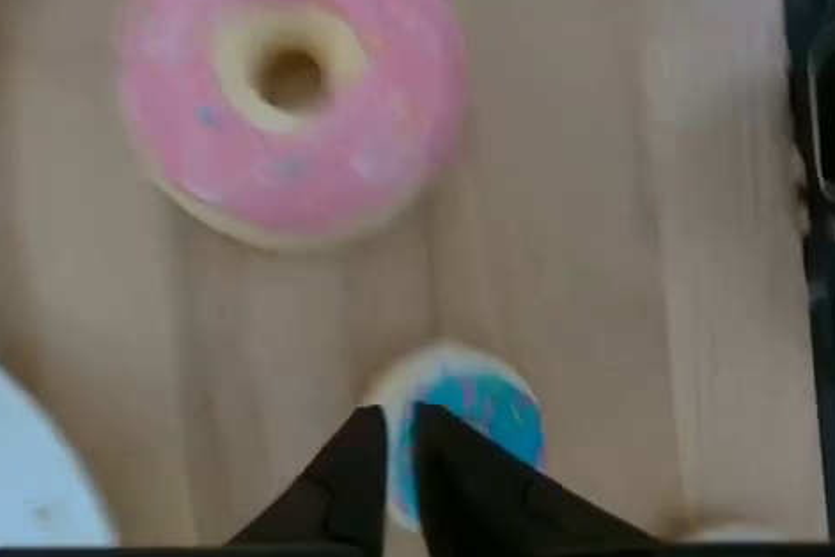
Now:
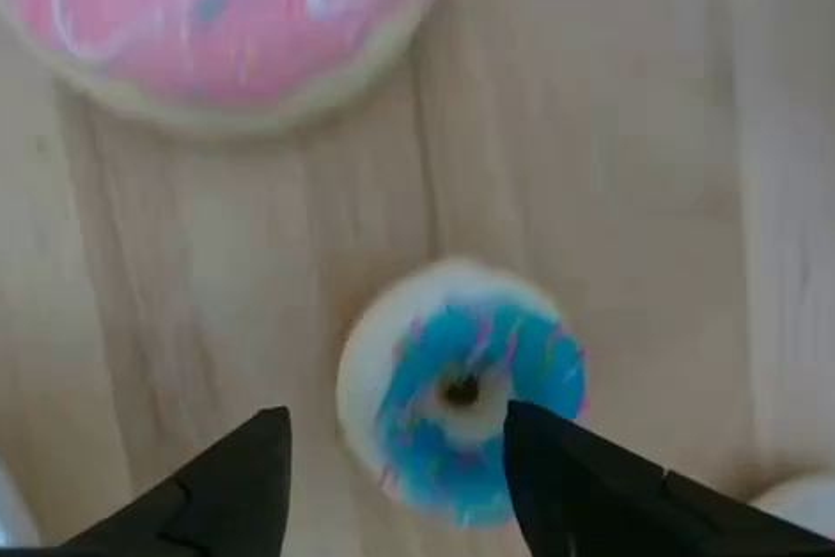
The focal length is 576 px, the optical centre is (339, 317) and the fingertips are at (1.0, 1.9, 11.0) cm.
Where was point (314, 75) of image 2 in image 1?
[356, 215]
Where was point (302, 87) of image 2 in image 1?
[347, 223]
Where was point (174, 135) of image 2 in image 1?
[250, 245]
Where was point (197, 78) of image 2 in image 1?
[277, 214]
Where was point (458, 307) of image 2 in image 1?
[452, 375]
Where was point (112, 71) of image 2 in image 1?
[223, 207]
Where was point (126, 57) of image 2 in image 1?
[233, 199]
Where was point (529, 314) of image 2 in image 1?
[505, 384]
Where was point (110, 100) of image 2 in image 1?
[214, 223]
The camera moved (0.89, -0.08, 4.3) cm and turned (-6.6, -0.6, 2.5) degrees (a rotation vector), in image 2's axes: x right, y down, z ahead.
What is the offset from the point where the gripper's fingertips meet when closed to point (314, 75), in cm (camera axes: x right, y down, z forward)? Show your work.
Match in image 1: (356, 215)
Lens distortion: small
With the camera's turn undone = (356, 215) rotated by (6.6, 0.6, -2.5) degrees = (357, 144)
Shift in y = 144 − 75 = 69 px
Pixels from centre = 144 − 317 = -173 px
Depth = (focal length × move down − pixels from centre × move ahead) / shift = (576 × (-0.08) − (-173) × 4.3) / 69 = (-46.08 − (-743.9)) / 69 = 697.82 / 69 = 10.1 cm
Right of the camera = (x − centre x) × depth / focal length = (314 − 339) × 10.1 / 576 = -0.4 cm
Down from the camera = (y − centre y) × depth / focal length = (75 − 317) × 10.1 / 576 = -4.2 cm
From the fingertips = (right, down, depth) − fingertips = (-0.4, -4.2, 10.1) − (1.0, 1.9, 11.0) = (-1.4, -6.1, -0.9) cm
Between the fingers? no
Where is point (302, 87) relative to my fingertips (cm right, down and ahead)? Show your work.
Match in image 1: (347, 223)
Lens distortion: small
With the camera's turn undone = (347, 223) rotated by (6.6, 0.6, -2.5) degrees = (348, 153)
Shift in y = 153 − 87 = 66 px
Pixels from centre = 153 − 317 = -164 px
Depth = (focal length × move down − pixels from centre × move ahead) / shift = (576 × (-0.08) − (-164) × 4.3) / 66 = (-46.08 − (-705.2)) / 66 = 659.12 / 66 = 10.0 cm
Right of the camera = (x − centre x) × depth / focal length = (302 − 339) × 10.0 / 576 = -0.6 cm
Down from the camera = (y − centre y) × depth / focal length = (87 − 317) × 10.0 / 576 = -4.0 cm
From the fingertips = (right, down, depth) − fingertips = (-0.6, -4.0, 10.0) − (1.0, 1.9, 11.0) = (-1.6, -5.9, -1.0) cm
Between the fingers? no
